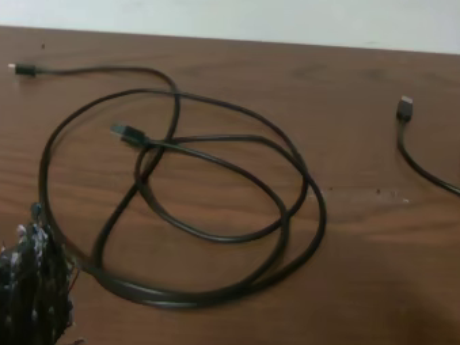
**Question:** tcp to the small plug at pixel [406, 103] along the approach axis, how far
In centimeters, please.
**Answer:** 36.2

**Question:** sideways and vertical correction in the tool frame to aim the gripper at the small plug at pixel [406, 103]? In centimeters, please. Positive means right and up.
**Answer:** [13.4, -12.1]

